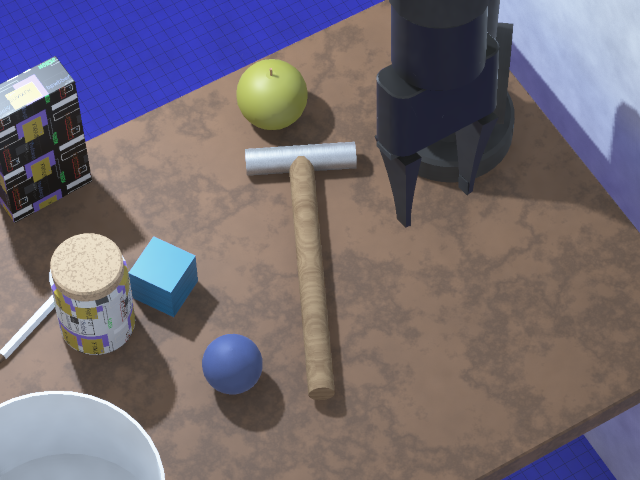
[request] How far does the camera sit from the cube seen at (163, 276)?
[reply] That's 203 centimetres.
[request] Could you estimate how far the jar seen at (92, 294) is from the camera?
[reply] Somewhere near 194 centimetres.
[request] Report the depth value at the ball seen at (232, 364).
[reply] Approximately 197 centimetres.
